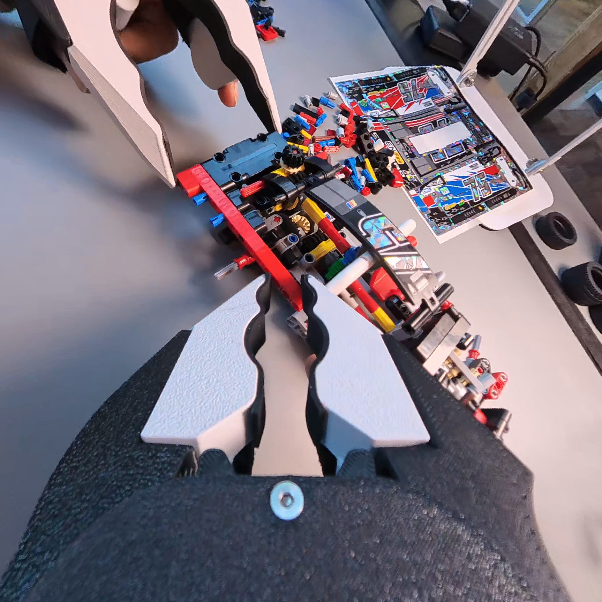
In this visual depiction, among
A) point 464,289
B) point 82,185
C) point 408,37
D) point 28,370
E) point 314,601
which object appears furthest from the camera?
point 408,37

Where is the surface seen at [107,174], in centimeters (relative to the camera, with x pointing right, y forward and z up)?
(-12.6, 17.8, 8.1)

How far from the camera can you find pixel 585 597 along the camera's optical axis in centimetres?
19.2

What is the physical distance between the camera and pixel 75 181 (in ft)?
0.56

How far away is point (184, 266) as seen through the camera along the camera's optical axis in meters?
0.17

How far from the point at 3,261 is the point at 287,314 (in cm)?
15.8

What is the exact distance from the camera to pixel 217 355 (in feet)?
0.28

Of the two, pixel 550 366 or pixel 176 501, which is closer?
pixel 176 501

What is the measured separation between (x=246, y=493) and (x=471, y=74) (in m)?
0.47

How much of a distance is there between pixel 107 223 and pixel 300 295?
12.8 centimetres

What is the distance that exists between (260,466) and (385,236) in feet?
0.46

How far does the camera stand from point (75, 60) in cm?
12.0

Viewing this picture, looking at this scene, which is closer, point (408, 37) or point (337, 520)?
point (337, 520)

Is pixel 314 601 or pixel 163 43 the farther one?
pixel 163 43

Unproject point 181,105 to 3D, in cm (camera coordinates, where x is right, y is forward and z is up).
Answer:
(-9.4, 21.8, 15.3)

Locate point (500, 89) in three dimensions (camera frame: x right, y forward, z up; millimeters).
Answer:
(292, 430, 309)

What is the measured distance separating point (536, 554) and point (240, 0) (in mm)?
242

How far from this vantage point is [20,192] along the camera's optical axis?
156mm

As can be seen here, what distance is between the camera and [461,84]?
35.4cm

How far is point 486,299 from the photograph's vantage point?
0.26m

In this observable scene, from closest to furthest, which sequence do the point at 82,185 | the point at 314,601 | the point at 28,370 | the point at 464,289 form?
the point at 314,601 < the point at 28,370 < the point at 82,185 < the point at 464,289

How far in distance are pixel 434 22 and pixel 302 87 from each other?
257 millimetres

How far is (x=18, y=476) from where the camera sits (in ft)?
0.38
